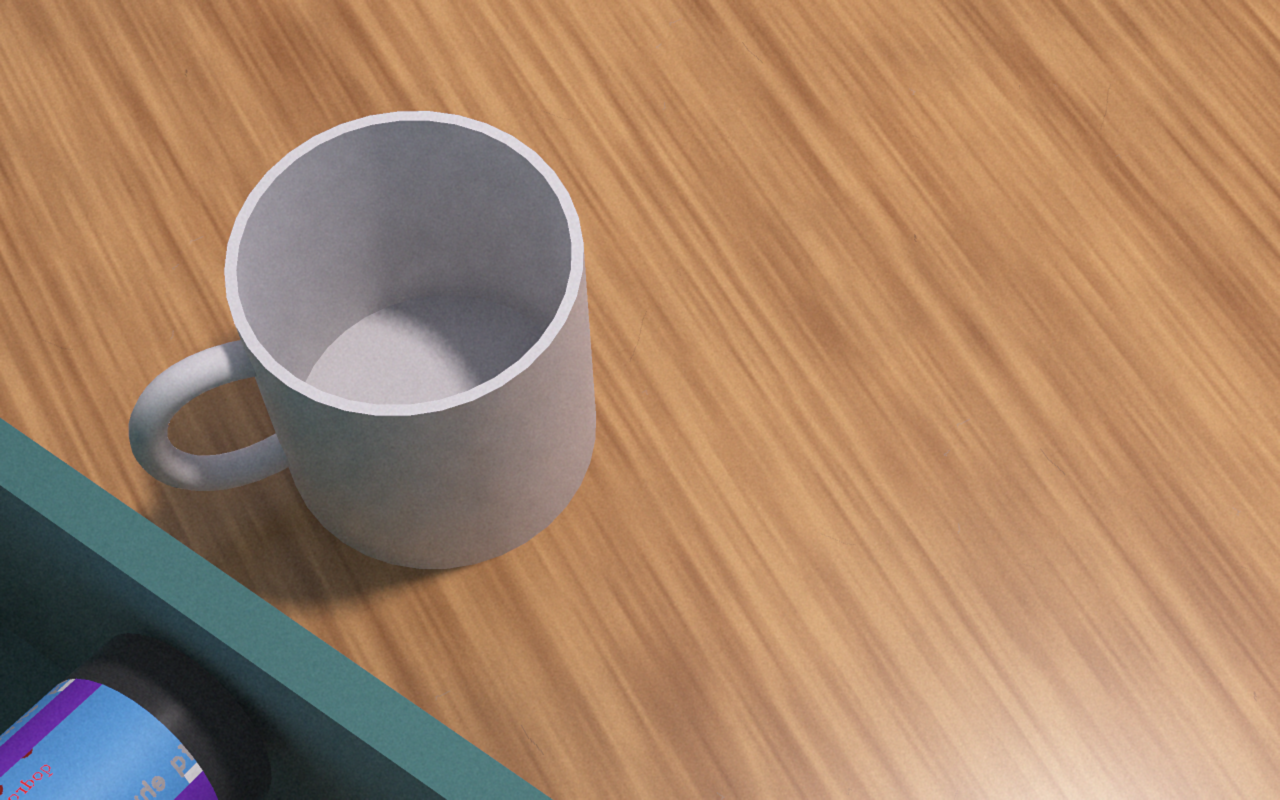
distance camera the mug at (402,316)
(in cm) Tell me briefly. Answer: Roughly 61.4 cm.
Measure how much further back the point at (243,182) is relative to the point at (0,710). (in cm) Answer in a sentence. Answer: That's about 8.4 cm.
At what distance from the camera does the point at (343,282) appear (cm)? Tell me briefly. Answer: Depth: 59.2 cm.
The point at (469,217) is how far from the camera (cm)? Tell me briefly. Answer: 57.7 cm, roughly.
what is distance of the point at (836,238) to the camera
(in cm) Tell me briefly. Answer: Looks like 62.9 cm.
